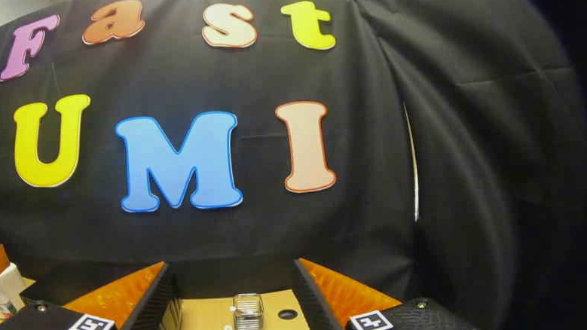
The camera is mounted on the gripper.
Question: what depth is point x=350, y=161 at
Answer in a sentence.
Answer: From the lens, point x=350, y=161 is about 32.6 in away.

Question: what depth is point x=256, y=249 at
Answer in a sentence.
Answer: From the lens, point x=256, y=249 is about 27.4 in away.

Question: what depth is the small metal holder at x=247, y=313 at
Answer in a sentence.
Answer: From the lens, the small metal holder at x=247, y=313 is about 19.6 in away.

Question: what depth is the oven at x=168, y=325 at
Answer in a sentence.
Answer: From the lens, the oven at x=168, y=325 is about 13.4 in away.

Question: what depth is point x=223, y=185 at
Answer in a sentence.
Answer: From the lens, point x=223, y=185 is about 26.2 in away.

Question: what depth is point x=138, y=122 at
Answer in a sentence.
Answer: From the lens, point x=138, y=122 is about 22.5 in away.

